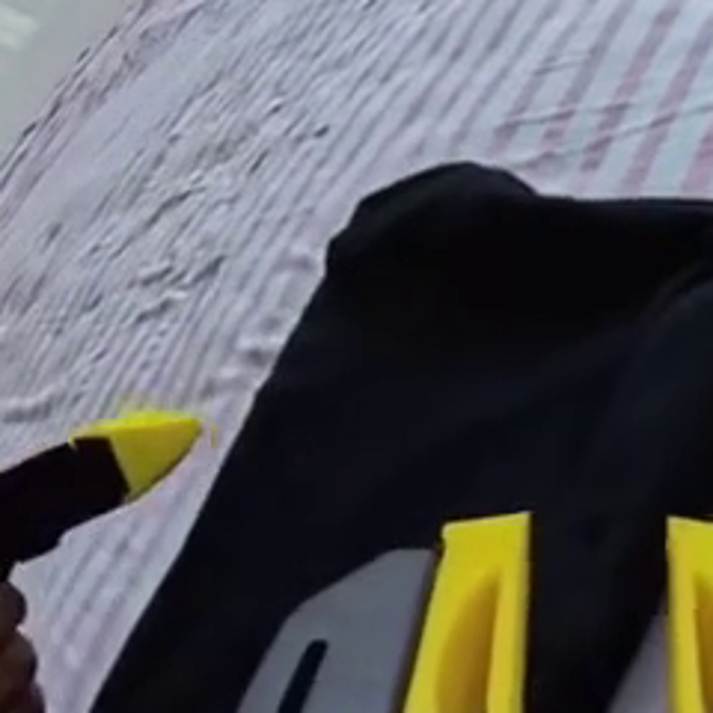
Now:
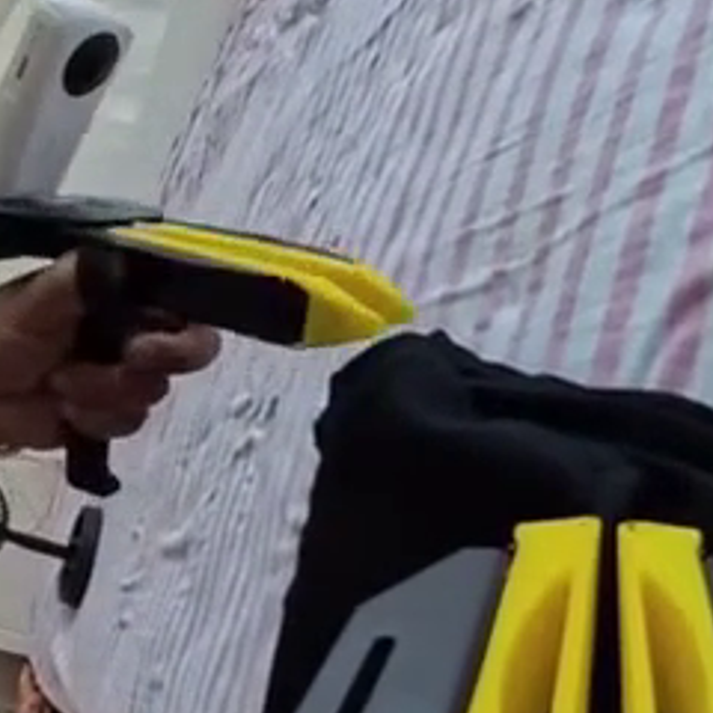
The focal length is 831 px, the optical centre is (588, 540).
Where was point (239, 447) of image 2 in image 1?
[147, 309]
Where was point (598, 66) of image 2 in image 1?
[668, 23]
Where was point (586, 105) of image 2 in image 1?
[656, 46]
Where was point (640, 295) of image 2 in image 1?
out of view
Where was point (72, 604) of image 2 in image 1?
out of view
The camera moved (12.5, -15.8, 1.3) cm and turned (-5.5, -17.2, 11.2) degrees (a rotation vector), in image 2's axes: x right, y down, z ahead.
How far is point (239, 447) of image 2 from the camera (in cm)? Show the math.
Match in image 1: (147, 309)
Lens distortion: too large to triangulate
Depth ≈ 89.7 cm
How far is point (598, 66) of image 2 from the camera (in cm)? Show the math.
Match in image 1: (668, 23)
Lens distortion: too large to triangulate
Depth ≈ 45.7 cm
